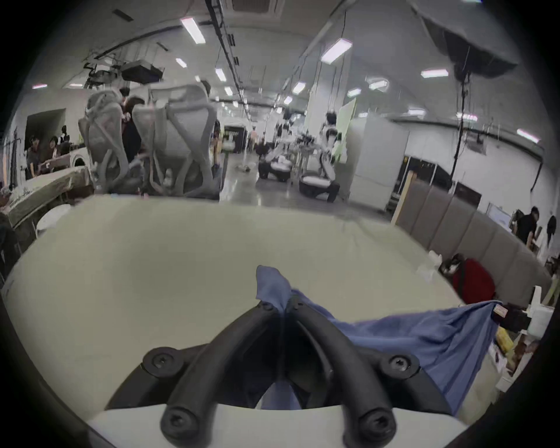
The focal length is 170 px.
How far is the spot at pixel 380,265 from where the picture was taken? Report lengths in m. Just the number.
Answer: 0.558
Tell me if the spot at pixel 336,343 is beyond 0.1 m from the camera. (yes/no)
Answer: No.
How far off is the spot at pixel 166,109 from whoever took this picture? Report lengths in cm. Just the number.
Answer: 52.0
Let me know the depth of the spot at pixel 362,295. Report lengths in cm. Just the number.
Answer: 41.0
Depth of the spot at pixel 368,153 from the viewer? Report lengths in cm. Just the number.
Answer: 256.4
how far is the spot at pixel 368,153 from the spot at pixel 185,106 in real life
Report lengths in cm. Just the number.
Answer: 294.1
